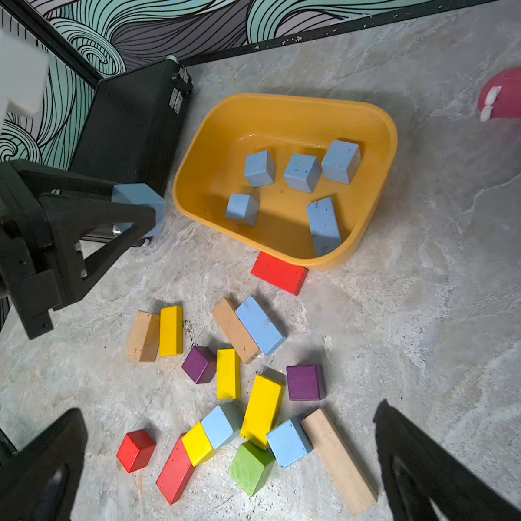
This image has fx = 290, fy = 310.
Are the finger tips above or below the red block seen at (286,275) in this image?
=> below
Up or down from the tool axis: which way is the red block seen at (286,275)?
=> down
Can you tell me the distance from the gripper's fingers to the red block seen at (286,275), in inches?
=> 9.8
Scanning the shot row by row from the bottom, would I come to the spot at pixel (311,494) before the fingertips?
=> yes
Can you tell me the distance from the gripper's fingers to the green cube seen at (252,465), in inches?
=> 9.0
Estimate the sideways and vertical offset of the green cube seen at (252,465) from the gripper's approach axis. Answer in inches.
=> 1.0 right, 8.0 down
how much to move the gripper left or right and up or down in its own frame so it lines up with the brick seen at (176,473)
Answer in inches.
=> 2.1 left, 10.3 down
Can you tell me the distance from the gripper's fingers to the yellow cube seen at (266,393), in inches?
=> 9.1
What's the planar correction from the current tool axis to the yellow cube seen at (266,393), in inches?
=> 1.7 right, 6.6 down
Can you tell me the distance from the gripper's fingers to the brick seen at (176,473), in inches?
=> 11.7
